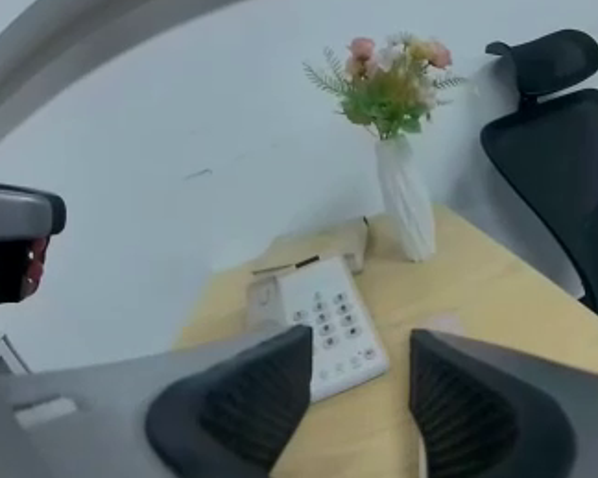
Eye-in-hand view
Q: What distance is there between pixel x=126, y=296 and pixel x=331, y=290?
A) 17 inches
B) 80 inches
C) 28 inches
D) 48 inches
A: C) 28 inches
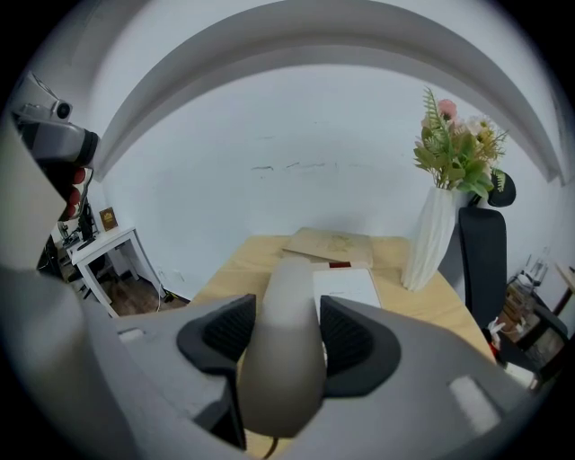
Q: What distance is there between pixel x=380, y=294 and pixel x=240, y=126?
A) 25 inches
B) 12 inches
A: A) 25 inches
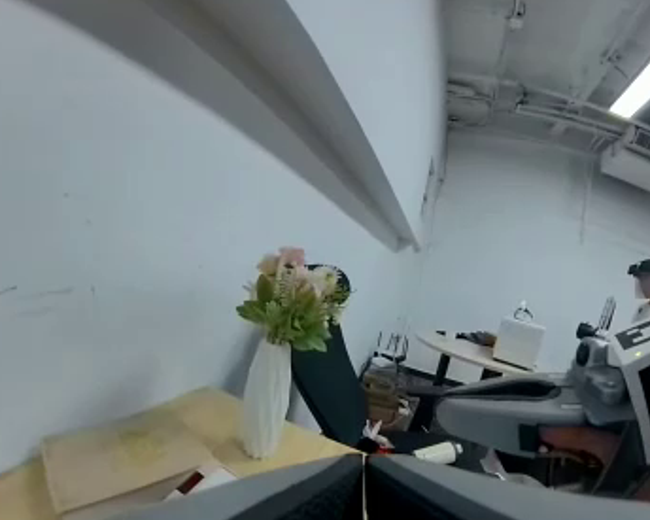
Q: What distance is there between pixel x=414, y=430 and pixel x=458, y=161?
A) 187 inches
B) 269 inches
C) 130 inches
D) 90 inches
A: C) 130 inches
